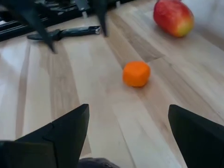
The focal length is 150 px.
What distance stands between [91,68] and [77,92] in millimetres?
58

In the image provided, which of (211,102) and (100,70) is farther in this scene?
(100,70)

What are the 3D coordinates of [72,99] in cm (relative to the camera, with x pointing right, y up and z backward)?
(-6.3, -2.5, -24.5)

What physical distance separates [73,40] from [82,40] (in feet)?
0.079

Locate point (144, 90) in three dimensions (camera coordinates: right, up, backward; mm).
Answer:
(50, -10, -232)

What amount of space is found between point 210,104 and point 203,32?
18.4 cm

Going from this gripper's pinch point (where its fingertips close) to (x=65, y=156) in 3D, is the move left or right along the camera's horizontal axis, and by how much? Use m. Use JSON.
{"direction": "left", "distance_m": 0.034}

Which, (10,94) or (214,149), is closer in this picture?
(214,149)

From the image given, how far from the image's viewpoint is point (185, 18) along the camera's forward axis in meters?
0.276

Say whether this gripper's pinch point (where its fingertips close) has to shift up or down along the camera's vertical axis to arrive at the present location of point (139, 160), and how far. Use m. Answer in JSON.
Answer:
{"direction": "down", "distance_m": 0.066}

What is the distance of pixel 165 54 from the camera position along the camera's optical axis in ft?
0.921

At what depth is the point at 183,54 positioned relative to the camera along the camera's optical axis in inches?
10.71

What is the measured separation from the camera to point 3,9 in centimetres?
20.1

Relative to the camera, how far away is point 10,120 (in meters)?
0.238

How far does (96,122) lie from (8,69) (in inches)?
10.10

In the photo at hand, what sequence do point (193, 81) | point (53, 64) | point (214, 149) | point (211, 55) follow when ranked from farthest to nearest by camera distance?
point (53, 64)
point (211, 55)
point (193, 81)
point (214, 149)

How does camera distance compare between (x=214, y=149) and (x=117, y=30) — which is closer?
(x=214, y=149)

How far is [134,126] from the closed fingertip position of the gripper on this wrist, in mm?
96

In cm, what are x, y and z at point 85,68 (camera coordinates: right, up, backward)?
(-5.0, 2.9, -29.2)

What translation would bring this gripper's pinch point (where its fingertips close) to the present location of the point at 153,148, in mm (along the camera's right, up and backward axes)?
(35, -55, -65)

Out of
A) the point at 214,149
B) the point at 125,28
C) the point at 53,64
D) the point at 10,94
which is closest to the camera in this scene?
the point at 214,149

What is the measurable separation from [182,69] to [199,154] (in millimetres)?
200

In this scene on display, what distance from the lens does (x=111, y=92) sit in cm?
24.2

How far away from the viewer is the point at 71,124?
0.247ft

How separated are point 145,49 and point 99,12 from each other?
0.446 feet

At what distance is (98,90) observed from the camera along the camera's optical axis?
24.9 centimetres

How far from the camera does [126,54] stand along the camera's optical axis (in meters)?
0.300
